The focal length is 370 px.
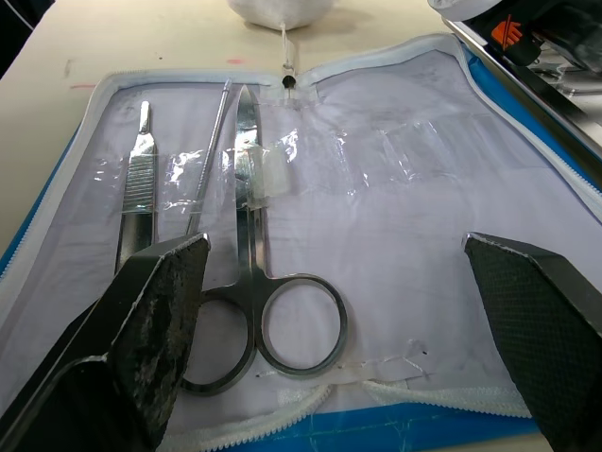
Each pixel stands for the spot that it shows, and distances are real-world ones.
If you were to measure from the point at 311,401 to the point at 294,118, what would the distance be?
0.108 m

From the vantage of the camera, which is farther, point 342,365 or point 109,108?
point 109,108

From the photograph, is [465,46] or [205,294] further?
[465,46]

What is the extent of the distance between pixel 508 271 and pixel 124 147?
0.442 ft

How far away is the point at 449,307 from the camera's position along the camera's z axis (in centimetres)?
9.6

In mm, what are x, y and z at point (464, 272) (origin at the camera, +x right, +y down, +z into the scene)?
(45, 13, 103)

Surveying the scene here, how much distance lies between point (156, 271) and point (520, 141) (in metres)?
0.137

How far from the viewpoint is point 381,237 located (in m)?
0.111

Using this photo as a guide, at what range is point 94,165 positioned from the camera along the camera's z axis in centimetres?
13.4

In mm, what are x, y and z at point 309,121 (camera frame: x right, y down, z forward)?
(3, -42, 150)

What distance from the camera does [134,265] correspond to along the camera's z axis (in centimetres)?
7.1

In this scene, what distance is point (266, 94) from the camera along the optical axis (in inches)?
6.46

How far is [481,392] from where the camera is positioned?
0.268 ft

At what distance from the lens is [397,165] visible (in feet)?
0.425

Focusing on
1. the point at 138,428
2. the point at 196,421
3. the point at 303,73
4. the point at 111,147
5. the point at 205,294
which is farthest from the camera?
the point at 303,73

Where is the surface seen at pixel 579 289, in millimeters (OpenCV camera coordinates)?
(49, 11, 64)

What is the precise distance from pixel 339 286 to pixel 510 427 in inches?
1.93

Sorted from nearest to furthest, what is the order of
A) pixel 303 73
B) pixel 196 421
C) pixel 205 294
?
pixel 196 421, pixel 205 294, pixel 303 73

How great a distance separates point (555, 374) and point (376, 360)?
3.6 cm

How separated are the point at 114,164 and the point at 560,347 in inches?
5.53

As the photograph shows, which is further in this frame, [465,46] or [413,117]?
[465,46]

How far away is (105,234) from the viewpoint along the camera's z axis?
0.114 metres

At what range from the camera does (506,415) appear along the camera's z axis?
0.078m
